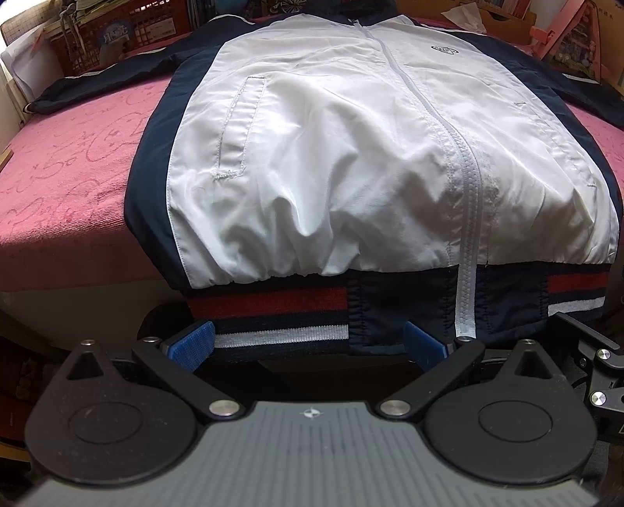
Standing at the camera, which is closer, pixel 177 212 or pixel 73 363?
pixel 73 363

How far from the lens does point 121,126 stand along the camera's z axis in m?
0.215

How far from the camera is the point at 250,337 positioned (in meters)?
0.151

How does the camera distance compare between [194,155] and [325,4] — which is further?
[325,4]

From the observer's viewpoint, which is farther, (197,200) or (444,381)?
(197,200)

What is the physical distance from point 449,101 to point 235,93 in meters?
0.168

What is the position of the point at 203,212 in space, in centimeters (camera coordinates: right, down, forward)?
(-5.4, -1.9, 13.8)

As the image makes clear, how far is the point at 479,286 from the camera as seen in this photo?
14.6cm

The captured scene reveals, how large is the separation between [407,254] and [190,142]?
0.137m

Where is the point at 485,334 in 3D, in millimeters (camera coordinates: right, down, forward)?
(104, 50, 147)

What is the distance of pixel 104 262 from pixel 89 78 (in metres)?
0.488

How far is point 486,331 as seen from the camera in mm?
147

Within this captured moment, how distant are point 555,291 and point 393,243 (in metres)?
0.132

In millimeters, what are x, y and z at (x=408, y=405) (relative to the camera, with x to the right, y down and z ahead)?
(23, 37, 60)

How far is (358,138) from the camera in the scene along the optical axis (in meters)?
0.143

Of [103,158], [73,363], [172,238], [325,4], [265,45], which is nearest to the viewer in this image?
[73,363]

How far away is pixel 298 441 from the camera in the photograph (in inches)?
1.94

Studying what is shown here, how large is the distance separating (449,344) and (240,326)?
0.347 ft

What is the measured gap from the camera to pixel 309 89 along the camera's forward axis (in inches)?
6.73

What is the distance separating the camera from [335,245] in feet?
0.458

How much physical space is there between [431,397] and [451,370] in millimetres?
15

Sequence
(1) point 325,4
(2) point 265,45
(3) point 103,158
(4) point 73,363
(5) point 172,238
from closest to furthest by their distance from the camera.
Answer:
(4) point 73,363 < (5) point 172,238 < (3) point 103,158 < (2) point 265,45 < (1) point 325,4

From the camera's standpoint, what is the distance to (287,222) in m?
0.134
